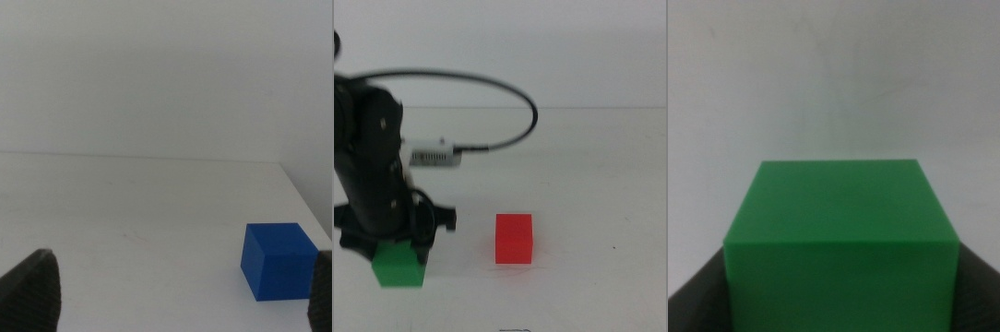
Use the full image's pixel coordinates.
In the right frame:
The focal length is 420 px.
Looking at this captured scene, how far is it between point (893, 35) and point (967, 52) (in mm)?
29

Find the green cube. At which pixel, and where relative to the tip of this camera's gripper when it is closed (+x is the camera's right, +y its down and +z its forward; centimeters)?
[841, 241], offset (-0.1, -1.4, -2.4)

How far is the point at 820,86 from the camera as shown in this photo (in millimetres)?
159

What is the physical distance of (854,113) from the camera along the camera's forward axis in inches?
6.42

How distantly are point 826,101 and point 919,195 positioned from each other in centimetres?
5.8

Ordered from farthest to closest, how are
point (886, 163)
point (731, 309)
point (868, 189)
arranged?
1. point (886, 163)
2. point (868, 189)
3. point (731, 309)

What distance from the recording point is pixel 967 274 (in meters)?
0.09

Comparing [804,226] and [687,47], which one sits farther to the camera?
[687,47]

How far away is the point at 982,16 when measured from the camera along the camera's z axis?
151mm

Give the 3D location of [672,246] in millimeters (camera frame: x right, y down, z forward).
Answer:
(-69, 35, 179)

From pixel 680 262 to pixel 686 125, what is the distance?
0.06 m

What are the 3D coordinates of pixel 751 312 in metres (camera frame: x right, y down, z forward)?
(-0.019, 0.034, 0.098)

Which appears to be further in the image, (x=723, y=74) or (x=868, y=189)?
(x=723, y=74)

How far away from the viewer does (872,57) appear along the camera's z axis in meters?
0.16

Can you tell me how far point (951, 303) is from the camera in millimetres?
101

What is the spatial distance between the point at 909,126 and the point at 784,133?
0.161ft

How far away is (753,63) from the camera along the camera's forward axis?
0.16 meters

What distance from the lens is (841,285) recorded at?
9.7 cm
